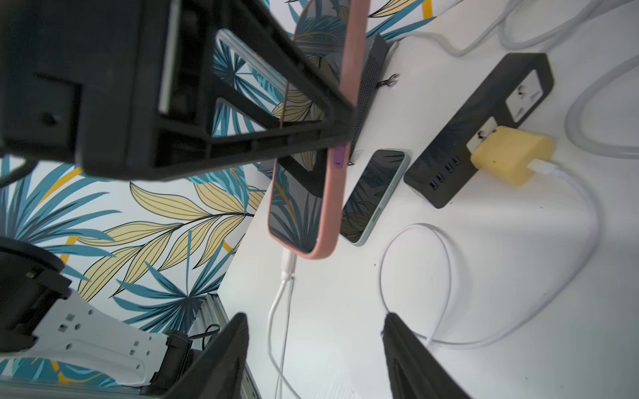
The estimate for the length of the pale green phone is 0.147 meters.
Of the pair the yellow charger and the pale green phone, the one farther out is the pale green phone.
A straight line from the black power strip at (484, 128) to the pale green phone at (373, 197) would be 0.153 meters long.
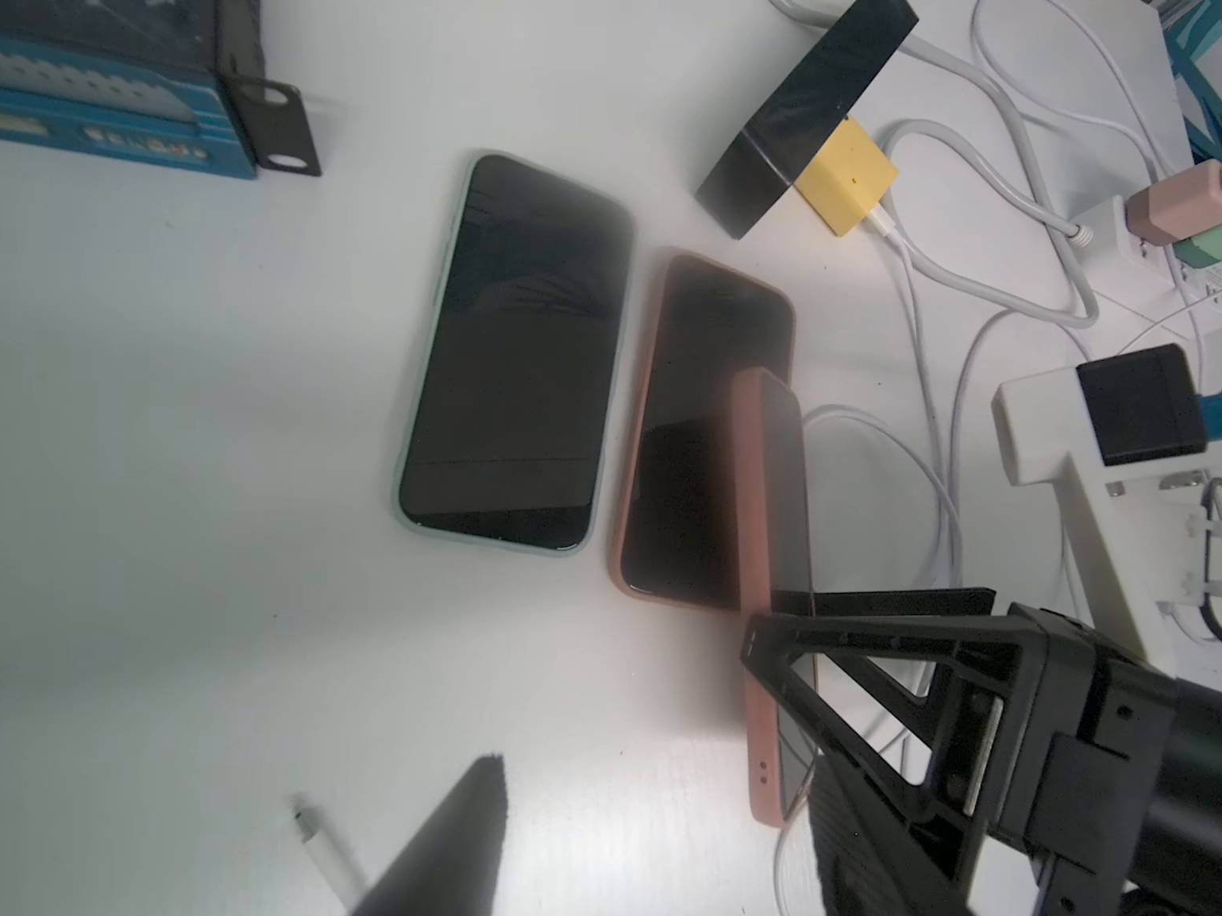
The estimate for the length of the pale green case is 0.145 meters.
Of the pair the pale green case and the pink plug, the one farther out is the pink plug.
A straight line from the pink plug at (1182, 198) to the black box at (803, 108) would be 0.294 meters long.
